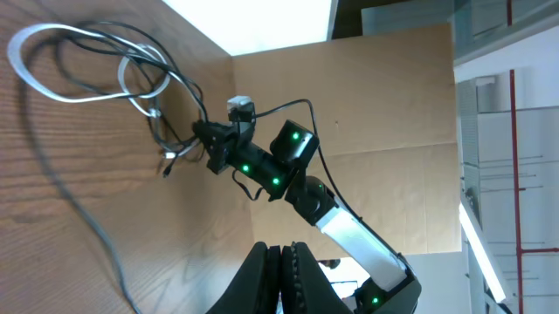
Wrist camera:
Is the distance from the camera to the spot at pixel column 371, row 172 greater than the distance to the spot at pixel column 502, row 179? (Y/N)

N

Which is the closer of the two, the spot at pixel column 215, row 91 or the spot at pixel column 14, row 79?

The spot at pixel column 14, row 79 sits closer.

How far does the spot at pixel column 546, row 192 lie from the point of view of this shot?

Roughly 3.016 m from the viewpoint.

